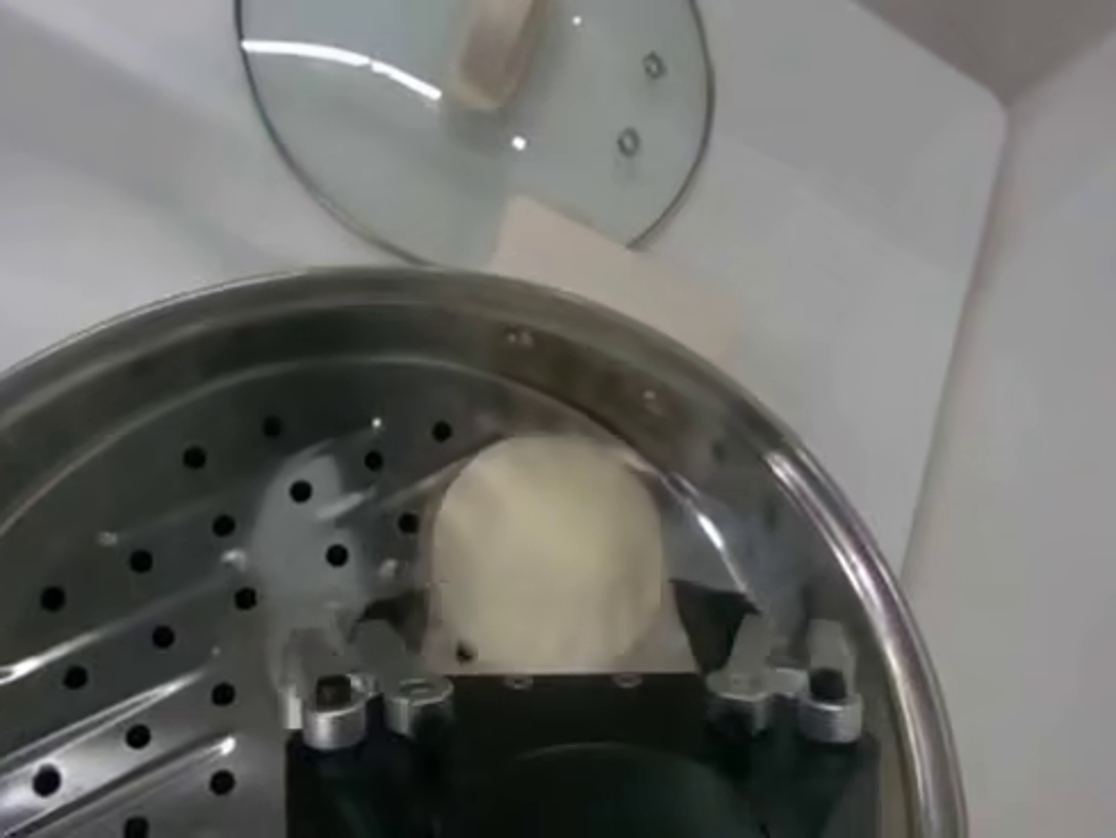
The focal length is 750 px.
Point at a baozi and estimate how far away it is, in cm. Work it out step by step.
Position in the image: (543, 552)
Edge pixels: (431, 553), (663, 553)
Apparent size = 663 - 431 = 232 px
Physical size ~ 7.5 cm
Distance = focal length * physical size / apparent size = 750 * 7.5 / 232 = 24.2 cm
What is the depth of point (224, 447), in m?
0.23
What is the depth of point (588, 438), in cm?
25.9
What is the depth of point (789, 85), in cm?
50.3
